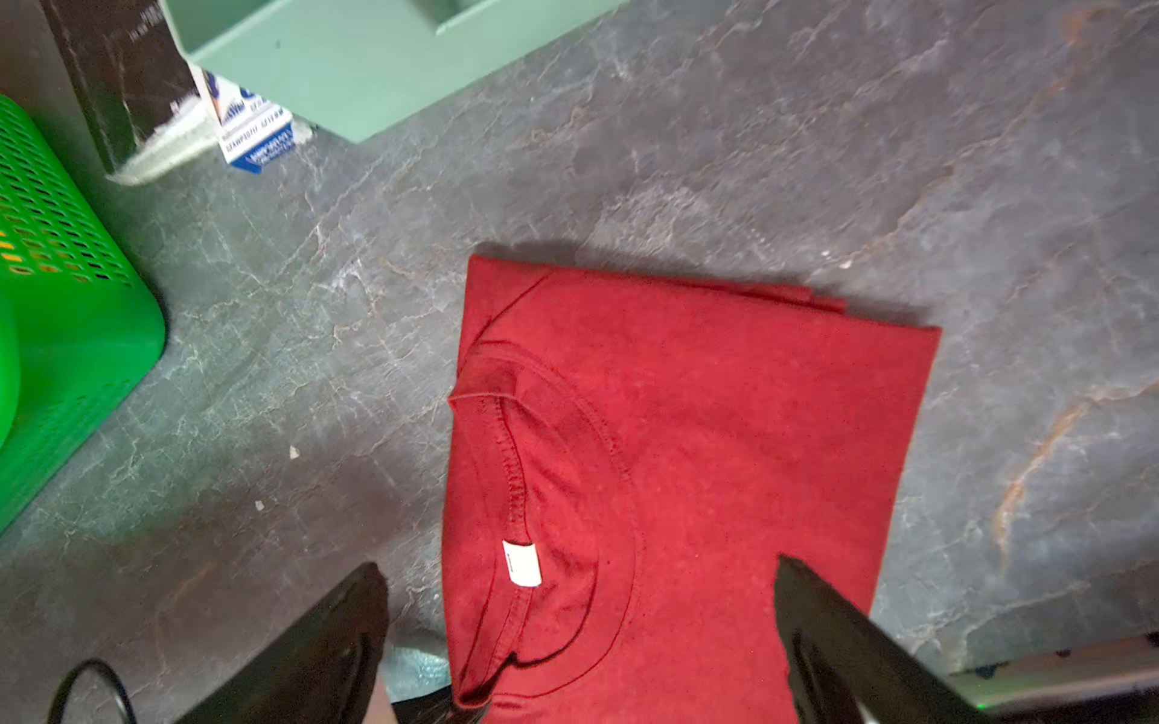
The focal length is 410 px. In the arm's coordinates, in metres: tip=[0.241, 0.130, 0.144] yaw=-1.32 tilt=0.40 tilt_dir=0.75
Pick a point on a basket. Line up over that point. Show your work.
Basket: at (102, 320)
Where the gripper would land: (623, 426)
Offset right in the image: about -0.299 m
Offset up in the image: about 0.052 m
Image right, in the arm's axes = (cos(yaw), sin(yaw)) = (cos(-1.32), sin(-1.32)) = (0.248, -0.969)
Image up, in the arm's axes = (-sin(yaw), cos(yaw)) = (0.969, 0.248)
Move = offset right * image right + offset up * image up = -0.299 * (0.248, -0.969) + 0.052 * (0.969, 0.248) = (-0.024, 0.303) m
New position = tip + move = (0.241, 0.130) + (-0.024, 0.303) = (0.217, 0.433) m
Distance to move = sqrt((-0.024)^2 + 0.303^2) = 0.304 m
Lined up before the move (within 0.02 m)? 0.304 >= 0.02, so no
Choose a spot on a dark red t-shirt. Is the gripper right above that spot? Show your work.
Dark red t-shirt: at (686, 423)
Where the gripper would land: (623, 426)
Offset right in the image: about 0.033 m
Offset up in the image: about 0.004 m
Image right, in the arm's axes = (cos(yaw), sin(yaw)) = (cos(-1.32), sin(-1.32)) = (0.248, -0.969)
Image up, in the arm's axes = (-sin(yaw), cos(yaw)) = (0.969, 0.248)
Move = offset right * image right + offset up * image up = 0.033 * (0.248, -0.969) + 0.004 * (0.969, 0.248) = (0.012, -0.031) m
New position = tip + move = (0.241, 0.130) + (0.012, -0.031) = (0.253, 0.099) m
Distance to move = sqrt(0.012^2 + (-0.031)^2) = 0.033 m
Lined up (within 0.02 m)? 0.033 >= 0.02, so no
